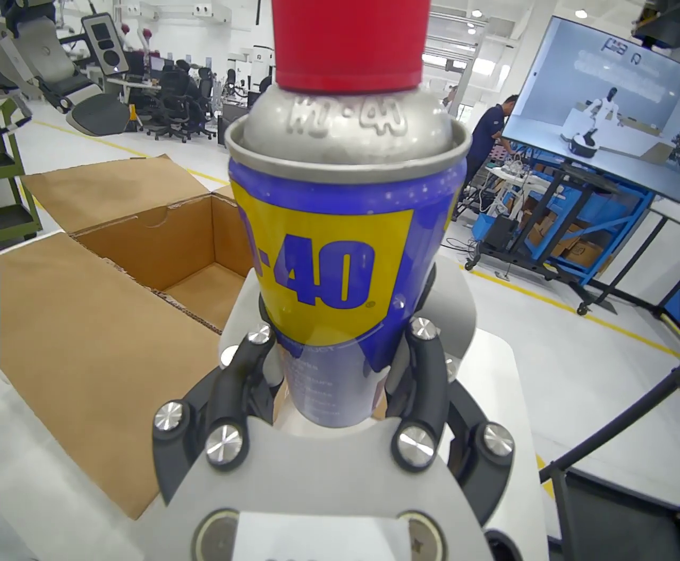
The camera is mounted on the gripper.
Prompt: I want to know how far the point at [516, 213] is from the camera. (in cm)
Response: 247.4 centimetres

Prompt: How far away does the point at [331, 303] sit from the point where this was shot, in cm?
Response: 7.4 centimetres

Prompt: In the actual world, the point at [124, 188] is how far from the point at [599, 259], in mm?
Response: 3617 millimetres

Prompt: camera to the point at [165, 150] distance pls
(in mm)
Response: 3301 millimetres

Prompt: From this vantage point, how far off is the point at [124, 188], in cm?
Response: 36.2 centimetres

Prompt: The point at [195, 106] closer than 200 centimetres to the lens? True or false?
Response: false

